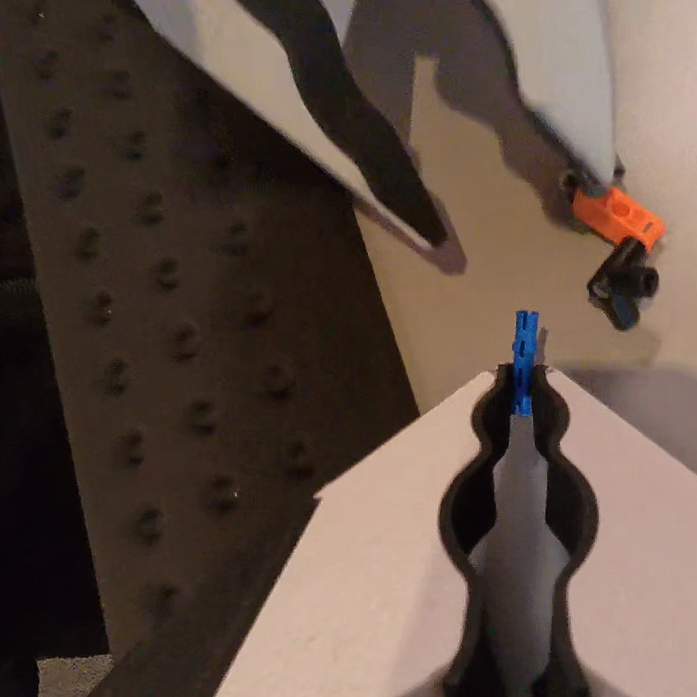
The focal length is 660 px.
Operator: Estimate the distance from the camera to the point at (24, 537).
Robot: Approximately 31.5 cm.
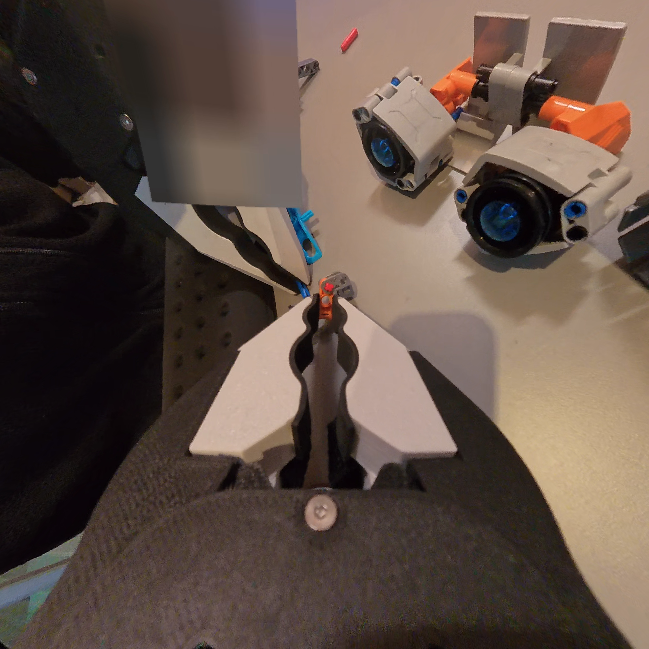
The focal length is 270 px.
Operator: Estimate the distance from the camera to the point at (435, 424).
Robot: Approximately 7.0 cm.
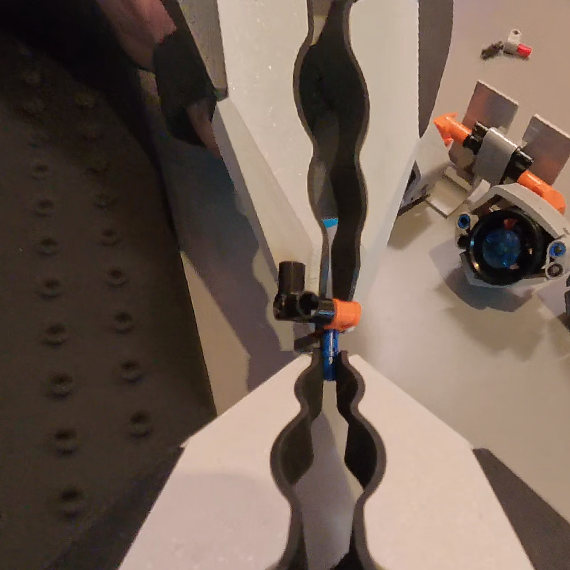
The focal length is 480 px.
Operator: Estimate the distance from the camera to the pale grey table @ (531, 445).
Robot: Approximately 17.7 cm.
